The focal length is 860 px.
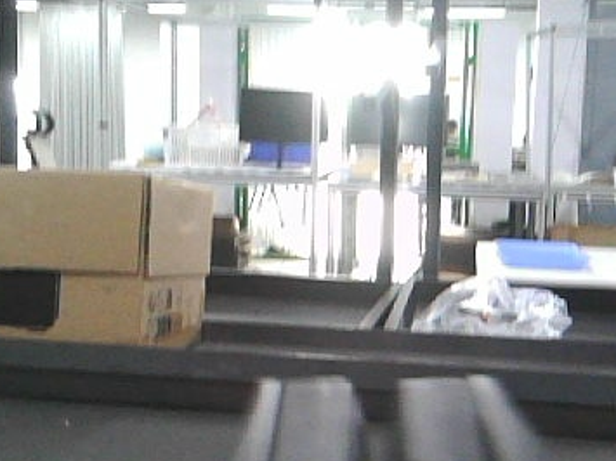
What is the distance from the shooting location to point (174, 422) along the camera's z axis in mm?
1066

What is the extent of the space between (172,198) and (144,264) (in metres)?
0.109

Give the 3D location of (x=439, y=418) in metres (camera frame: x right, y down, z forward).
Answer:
(0.015, 0.021, 0.095)

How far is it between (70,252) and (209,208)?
260 mm

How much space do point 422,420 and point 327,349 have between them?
1.219 m

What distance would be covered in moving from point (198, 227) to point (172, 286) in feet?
0.383

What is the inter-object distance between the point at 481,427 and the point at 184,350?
102.7 cm

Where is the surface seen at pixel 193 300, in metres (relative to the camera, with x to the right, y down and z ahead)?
(-0.174, 0.107, 1.328)

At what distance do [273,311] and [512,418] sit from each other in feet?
6.135

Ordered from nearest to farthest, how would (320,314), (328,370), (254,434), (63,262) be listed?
(254,434), (328,370), (63,262), (320,314)

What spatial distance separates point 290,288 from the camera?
209.6cm

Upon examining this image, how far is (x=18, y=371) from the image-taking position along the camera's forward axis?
1.153 meters

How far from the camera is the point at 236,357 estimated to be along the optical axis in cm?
108.1

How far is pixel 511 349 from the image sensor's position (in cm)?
125.1

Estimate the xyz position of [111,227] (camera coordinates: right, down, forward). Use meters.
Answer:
(-0.251, -0.004, 1.126)

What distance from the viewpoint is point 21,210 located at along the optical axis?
114.6 centimetres

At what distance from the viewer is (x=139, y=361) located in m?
1.110

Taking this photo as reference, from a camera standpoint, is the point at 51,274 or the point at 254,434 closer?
the point at 254,434

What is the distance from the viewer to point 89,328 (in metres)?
1.148

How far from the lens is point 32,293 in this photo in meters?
1.157

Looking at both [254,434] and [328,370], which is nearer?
[254,434]

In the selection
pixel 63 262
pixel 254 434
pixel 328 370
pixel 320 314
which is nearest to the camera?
pixel 254 434
